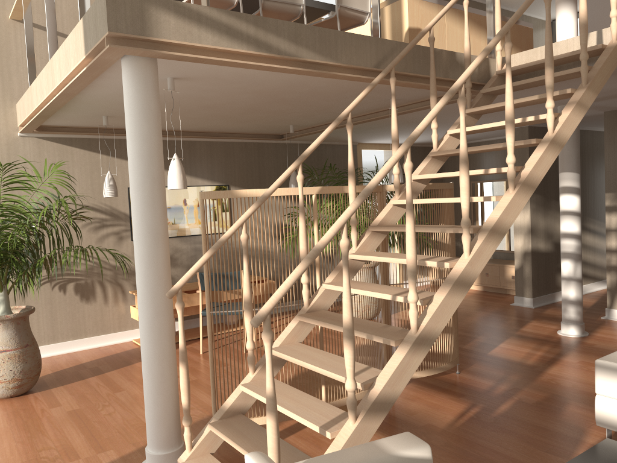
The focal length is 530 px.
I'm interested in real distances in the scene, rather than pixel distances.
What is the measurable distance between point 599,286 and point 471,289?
1.85 m

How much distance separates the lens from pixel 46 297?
5801 millimetres

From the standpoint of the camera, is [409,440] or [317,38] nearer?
[409,440]

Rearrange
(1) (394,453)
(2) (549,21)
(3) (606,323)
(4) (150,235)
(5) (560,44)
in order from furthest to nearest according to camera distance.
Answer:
(3) (606,323)
(5) (560,44)
(2) (549,21)
(4) (150,235)
(1) (394,453)

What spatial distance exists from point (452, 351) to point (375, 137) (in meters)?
3.98

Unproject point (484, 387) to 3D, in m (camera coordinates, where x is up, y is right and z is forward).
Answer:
(-1.24, 1.40, 4.24)

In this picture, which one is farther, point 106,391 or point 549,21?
point 106,391

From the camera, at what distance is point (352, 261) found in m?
3.58

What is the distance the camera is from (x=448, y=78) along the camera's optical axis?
4308 millimetres

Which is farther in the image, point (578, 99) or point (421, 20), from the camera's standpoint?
point (421, 20)

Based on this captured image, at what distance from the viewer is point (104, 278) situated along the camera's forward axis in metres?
6.15

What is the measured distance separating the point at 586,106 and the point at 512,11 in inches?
322

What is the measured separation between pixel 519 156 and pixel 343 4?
3595mm

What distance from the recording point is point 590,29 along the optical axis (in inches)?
296

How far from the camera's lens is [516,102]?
384cm

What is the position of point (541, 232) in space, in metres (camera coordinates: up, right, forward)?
(-0.01, 3.12, 7.14)

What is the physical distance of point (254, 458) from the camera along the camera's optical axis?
171 centimetres

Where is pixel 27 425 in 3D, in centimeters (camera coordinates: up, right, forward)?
(-143, -207, 394)

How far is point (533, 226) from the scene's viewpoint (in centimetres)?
702

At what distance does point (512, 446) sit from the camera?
10.7 feet

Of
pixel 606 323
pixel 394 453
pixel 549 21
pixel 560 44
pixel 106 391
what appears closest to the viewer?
pixel 394 453

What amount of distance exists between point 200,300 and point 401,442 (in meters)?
3.85

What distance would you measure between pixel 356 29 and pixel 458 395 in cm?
413
